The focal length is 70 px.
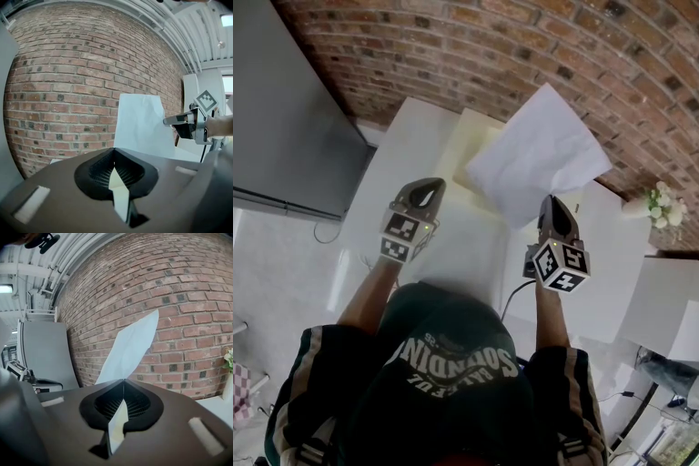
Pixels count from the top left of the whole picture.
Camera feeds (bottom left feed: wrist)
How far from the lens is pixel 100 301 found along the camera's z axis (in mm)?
473

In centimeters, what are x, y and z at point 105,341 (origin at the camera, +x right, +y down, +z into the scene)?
(-7.9, -5.5, 50.2)

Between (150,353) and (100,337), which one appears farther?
(100,337)

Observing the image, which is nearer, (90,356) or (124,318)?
(124,318)

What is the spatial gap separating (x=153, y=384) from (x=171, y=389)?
0.118 metres

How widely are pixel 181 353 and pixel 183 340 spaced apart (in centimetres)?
6.9

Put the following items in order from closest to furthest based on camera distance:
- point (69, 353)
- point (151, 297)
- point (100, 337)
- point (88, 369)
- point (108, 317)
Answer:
1. point (151, 297)
2. point (108, 317)
3. point (100, 337)
4. point (88, 369)
5. point (69, 353)

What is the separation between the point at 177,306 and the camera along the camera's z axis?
8.71 inches

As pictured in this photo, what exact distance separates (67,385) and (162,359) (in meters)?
0.979

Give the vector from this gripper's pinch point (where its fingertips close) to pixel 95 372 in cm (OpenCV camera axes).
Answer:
(-21.3, 16.8, 53.7)

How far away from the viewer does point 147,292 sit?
11.29 inches

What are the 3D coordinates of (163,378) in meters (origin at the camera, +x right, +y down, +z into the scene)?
(0.260, 0.169, 0.322)

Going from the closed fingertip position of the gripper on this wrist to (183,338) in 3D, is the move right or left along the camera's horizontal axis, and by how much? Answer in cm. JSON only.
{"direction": "right", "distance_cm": 31.0}

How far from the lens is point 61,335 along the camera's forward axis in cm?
69.8

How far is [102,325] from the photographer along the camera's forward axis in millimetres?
494

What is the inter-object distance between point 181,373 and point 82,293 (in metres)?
1.088

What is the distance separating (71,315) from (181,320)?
108.9 centimetres

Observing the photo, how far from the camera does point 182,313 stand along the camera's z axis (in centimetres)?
21.6

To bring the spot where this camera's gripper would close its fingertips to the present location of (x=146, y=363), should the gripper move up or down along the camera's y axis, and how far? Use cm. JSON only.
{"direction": "down", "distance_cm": 3.2}

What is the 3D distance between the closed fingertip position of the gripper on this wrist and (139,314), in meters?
0.354

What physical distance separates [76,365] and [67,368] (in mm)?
153

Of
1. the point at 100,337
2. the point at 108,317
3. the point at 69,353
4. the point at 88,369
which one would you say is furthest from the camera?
the point at 69,353

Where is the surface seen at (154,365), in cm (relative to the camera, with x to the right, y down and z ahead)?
(20.6, 9.2, 34.2)

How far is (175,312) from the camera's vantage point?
23.5cm

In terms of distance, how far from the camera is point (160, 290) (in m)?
0.244

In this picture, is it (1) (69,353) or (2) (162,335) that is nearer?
(2) (162,335)

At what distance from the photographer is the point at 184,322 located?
0.219 meters
